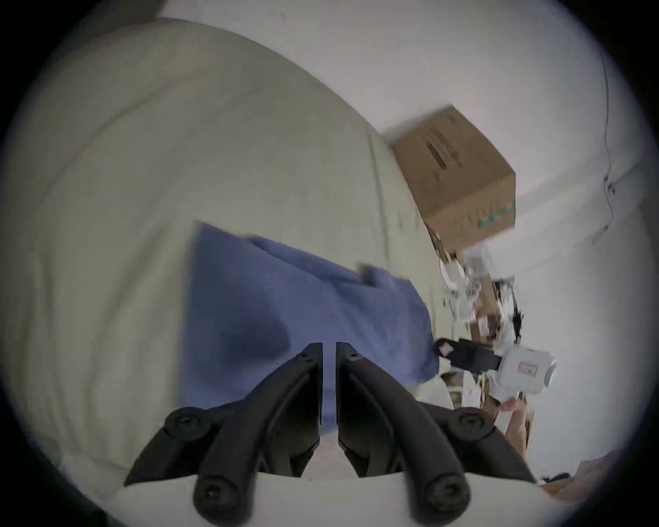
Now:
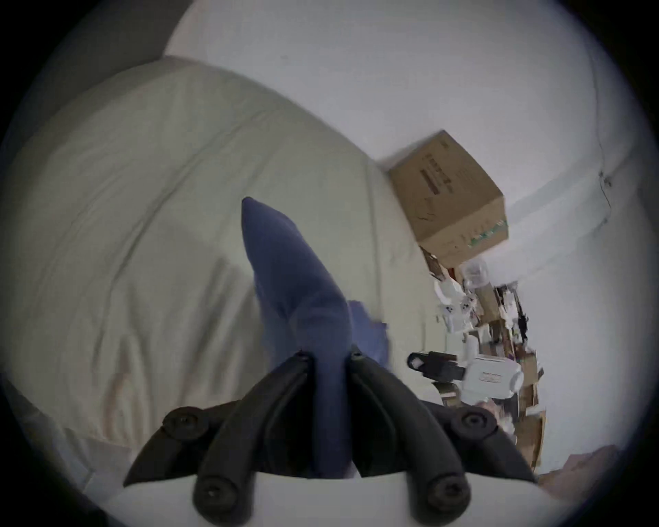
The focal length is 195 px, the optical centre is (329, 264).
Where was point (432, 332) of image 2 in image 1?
[441, 318]
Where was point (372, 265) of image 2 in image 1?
[379, 228]
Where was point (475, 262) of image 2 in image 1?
[478, 250]
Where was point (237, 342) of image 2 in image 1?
[168, 316]
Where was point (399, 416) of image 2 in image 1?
on the gripper
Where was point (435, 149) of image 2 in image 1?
[442, 123]
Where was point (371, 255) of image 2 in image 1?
[378, 217]
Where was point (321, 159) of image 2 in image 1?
[320, 111]
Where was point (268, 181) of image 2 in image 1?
[254, 112]
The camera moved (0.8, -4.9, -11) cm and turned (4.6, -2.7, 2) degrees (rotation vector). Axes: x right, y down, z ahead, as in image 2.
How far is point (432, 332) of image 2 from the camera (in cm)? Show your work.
In image 1: (441, 318)
Lens distortion: too large to triangulate
Depth ≈ 58.8 cm
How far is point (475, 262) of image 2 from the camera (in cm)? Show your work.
In image 1: (478, 250)
Lens distortion: too large to triangulate
Depth ≈ 118.0 cm
